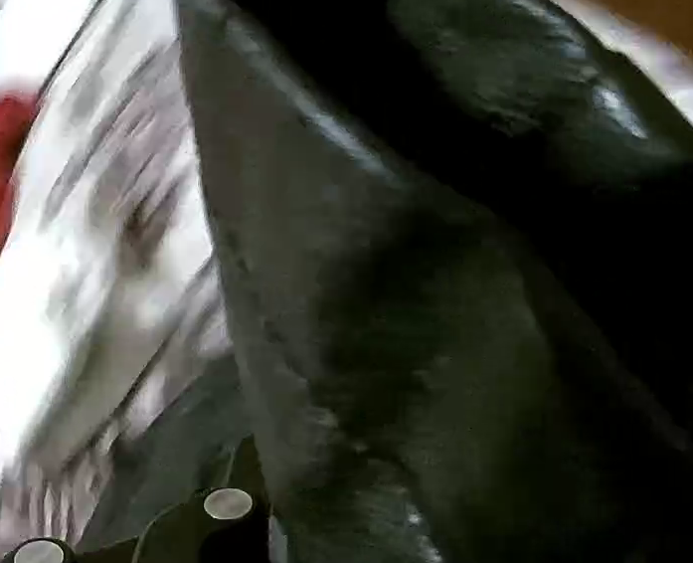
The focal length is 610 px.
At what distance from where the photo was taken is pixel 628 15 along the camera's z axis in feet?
3.150

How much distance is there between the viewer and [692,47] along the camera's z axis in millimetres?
858

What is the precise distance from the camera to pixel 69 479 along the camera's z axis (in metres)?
0.592

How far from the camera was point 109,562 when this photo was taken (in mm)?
77

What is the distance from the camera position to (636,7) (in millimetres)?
952
